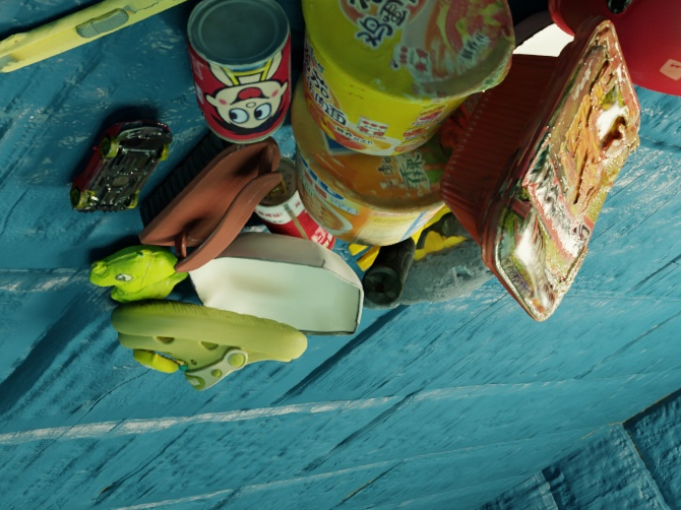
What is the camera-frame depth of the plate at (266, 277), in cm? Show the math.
Edges: (190, 271), (360, 319)
True span across the view ≈ 17.0 cm
Span in pixels = √((360 - 190)² + (319 - 271)²) = 177 px
Focal length ≈ 930 px
Distance from the camera = focal length × true span / span in pixels = 930 × 17.0 / 177 = 89.3 cm
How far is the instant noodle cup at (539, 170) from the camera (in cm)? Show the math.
Edges: (607, 19), (489, 270)
True span across the view ≈ 19.3 cm
Span in pixels = √((607 - 489)² + (270 - 19)²) = 277 px
Distance from the camera = focal length × true span / span in pixels = 930 × 19.3 / 277 = 64.8 cm
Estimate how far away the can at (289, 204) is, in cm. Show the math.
Edges: (281, 157), (331, 249)
True span across the view ≈ 9.4 cm
Span in pixels = √((331 - 281)² + (249 - 157)²) = 105 px
Distance from the camera = focal length × true span / span in pixels = 930 × 9.4 / 105 = 83.3 cm
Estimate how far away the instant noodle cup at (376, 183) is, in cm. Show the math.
Edges: (295, 142), (444, 205)
True span across the view ≈ 12.5 cm
Span in pixels = √((444 - 295)² + (205 - 142)²) = 162 px
Distance from the camera = focal length × true span / span in pixels = 930 × 12.5 / 162 = 71.8 cm
